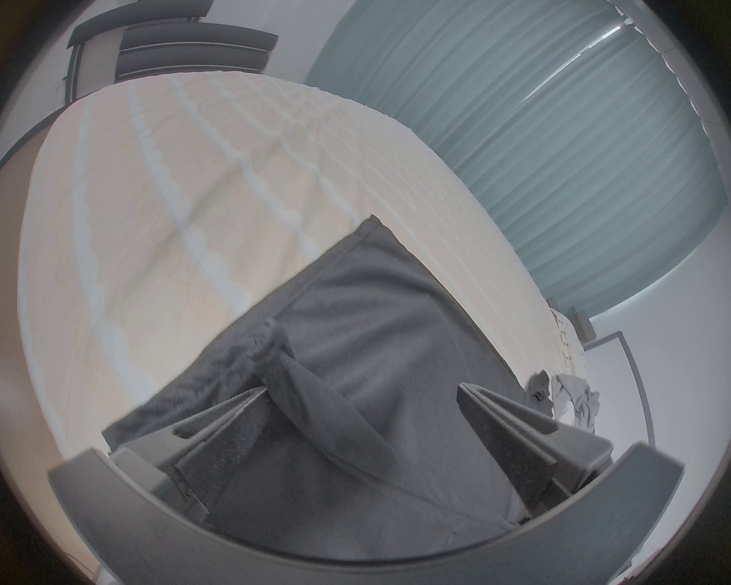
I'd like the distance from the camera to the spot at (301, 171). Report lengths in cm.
19.7
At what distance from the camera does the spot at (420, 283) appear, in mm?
212
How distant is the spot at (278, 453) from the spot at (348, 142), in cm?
43.3
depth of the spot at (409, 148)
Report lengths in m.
0.584
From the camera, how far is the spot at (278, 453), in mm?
78
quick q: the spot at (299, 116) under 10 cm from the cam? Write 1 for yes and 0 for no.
0
